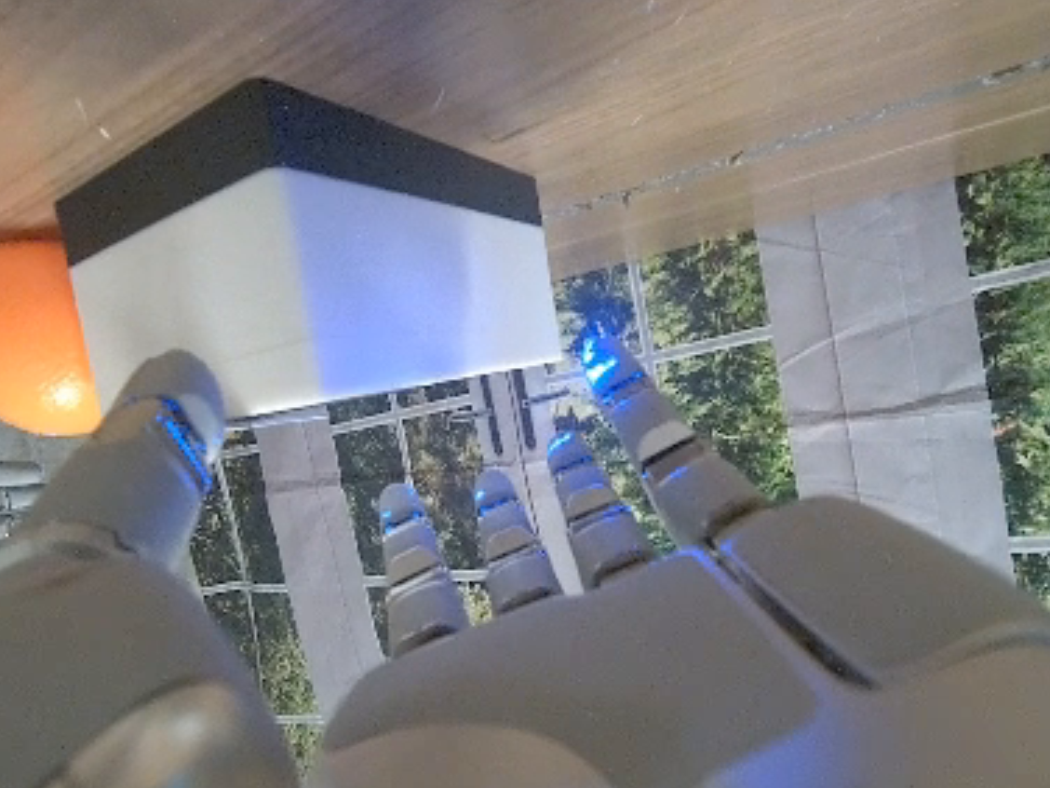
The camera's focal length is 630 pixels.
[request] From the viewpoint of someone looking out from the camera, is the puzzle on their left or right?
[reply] left
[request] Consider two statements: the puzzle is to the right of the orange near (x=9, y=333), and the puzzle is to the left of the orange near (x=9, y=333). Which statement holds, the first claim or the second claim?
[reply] the first claim
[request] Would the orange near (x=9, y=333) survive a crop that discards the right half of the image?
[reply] yes
